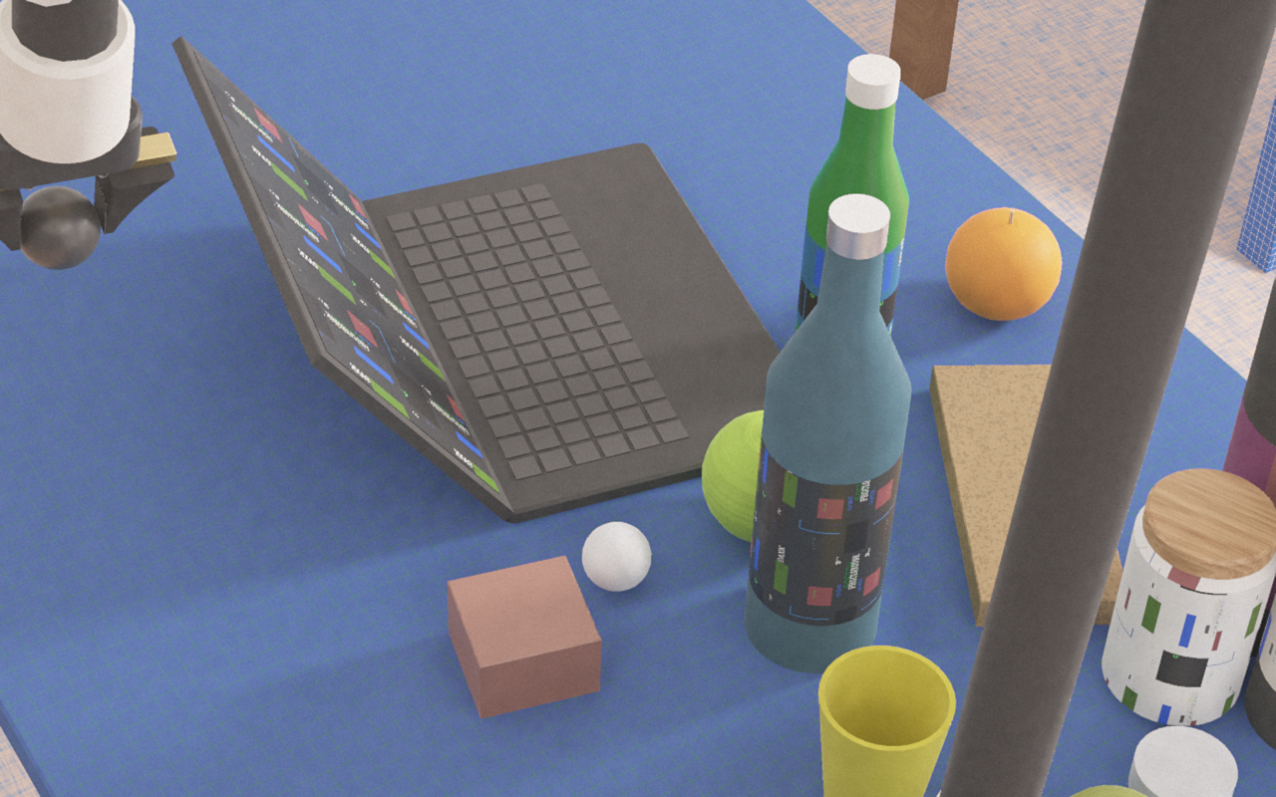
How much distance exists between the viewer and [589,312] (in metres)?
1.619

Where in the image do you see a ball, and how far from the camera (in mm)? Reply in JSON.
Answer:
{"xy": [616, 556], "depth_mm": 1432}

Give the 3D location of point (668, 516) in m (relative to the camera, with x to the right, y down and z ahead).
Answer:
(0.018, 0.070, 1.505)

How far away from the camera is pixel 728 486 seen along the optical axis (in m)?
1.449

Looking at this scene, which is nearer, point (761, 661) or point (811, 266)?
point (761, 661)

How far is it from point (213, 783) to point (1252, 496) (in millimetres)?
574

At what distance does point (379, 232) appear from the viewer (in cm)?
167.1

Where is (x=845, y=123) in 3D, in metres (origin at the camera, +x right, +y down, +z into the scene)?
(0.121, -0.160, 1.468)

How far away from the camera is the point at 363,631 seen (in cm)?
143.0

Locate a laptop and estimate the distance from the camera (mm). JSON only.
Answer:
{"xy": [506, 311], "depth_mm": 1616}

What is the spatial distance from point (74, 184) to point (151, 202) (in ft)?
0.187

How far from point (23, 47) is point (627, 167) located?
2.319 ft

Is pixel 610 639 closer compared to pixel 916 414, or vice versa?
pixel 610 639

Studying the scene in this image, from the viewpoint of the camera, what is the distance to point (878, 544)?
1365mm

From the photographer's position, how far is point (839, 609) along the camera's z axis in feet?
4.540

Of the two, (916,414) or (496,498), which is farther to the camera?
(916,414)

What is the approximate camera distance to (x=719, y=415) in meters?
1.553

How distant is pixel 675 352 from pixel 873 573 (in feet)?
0.885

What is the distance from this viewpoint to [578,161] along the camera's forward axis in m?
1.734
